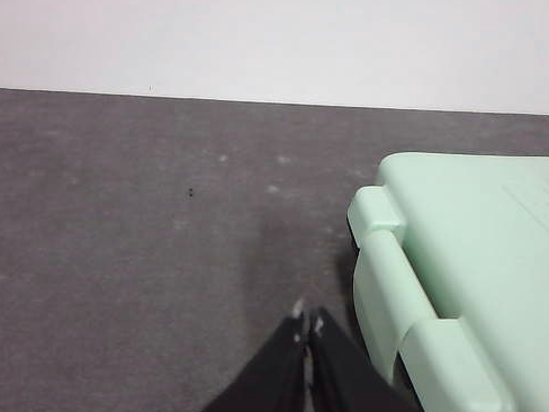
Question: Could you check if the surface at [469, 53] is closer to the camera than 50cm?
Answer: no

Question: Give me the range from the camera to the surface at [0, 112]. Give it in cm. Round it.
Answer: 61cm

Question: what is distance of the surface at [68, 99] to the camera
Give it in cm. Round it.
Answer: 66cm

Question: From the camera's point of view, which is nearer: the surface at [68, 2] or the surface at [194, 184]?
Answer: the surface at [194, 184]

